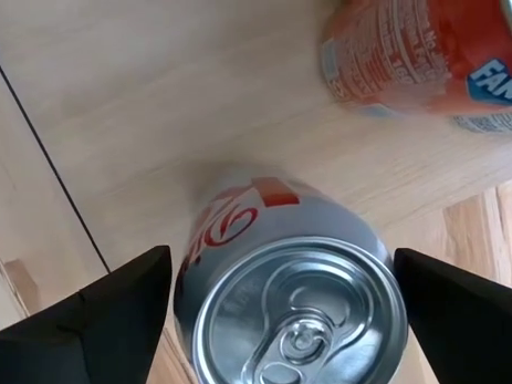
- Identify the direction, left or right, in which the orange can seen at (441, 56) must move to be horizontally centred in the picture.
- left
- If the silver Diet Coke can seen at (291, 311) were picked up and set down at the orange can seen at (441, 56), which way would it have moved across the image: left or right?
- right
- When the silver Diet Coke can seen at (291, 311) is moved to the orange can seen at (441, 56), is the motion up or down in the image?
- up
